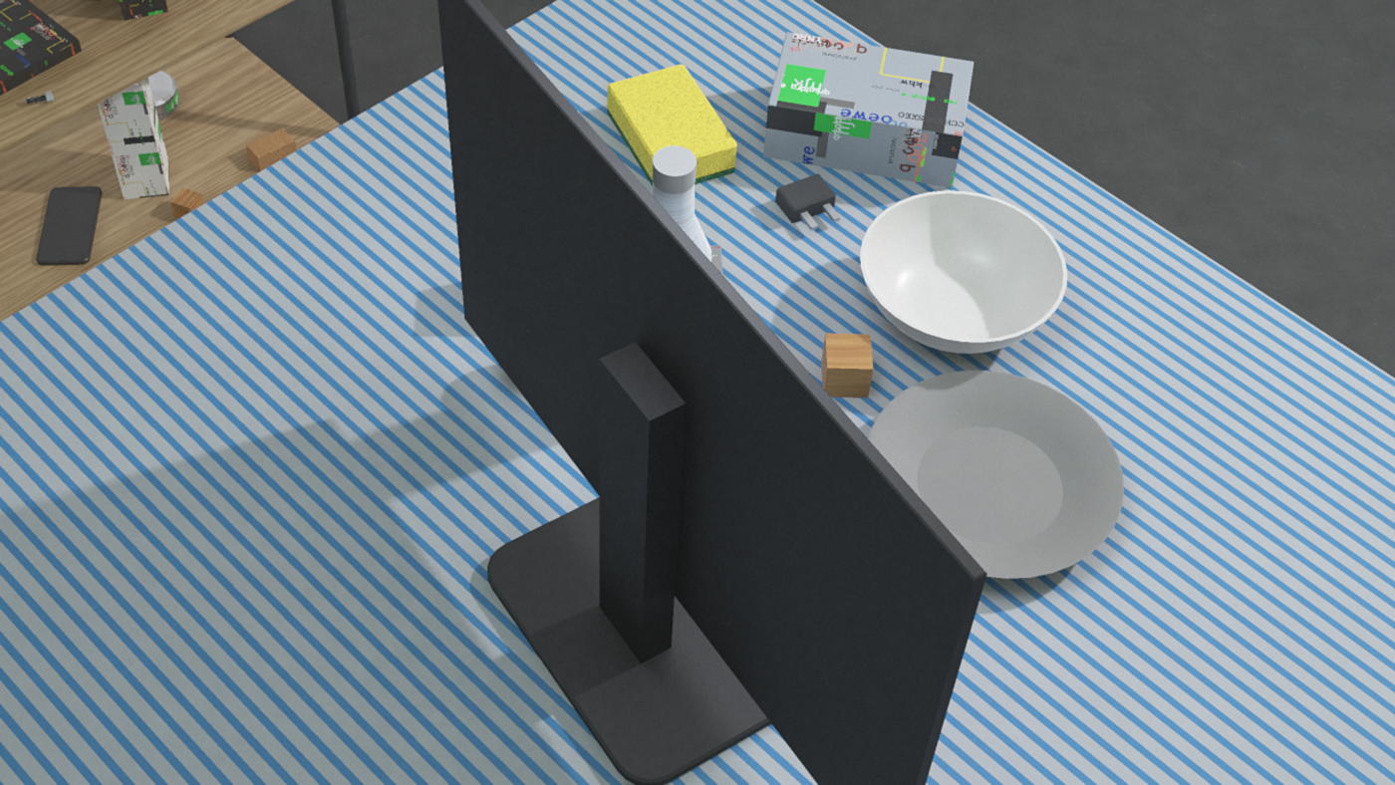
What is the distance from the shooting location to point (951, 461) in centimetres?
140.1

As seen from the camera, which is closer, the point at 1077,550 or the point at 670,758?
the point at 670,758

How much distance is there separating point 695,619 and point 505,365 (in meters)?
0.25

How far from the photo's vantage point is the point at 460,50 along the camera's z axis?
1151 millimetres

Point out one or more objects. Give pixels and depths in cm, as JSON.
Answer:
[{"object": "plate", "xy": [1005, 468], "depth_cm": 139.9}, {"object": "plug", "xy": [807, 200], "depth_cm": 155.1}]

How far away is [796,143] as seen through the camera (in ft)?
5.21

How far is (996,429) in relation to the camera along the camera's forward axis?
1422mm

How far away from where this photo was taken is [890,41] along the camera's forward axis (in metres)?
2.92

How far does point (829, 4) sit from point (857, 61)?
4.630 feet

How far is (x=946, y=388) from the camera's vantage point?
1.43 meters

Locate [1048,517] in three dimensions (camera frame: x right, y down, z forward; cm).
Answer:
(26.1, 9.3, 137.2)

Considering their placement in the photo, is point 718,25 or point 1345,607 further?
point 718,25

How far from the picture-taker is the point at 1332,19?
9.837 feet

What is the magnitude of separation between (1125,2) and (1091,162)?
39.5 centimetres

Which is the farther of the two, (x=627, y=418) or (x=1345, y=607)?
(x=1345, y=607)

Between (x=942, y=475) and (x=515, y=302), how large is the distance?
1.171ft

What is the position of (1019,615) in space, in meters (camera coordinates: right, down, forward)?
(0.231, 0.159, 1.321)

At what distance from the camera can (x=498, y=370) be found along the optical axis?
4.740 feet
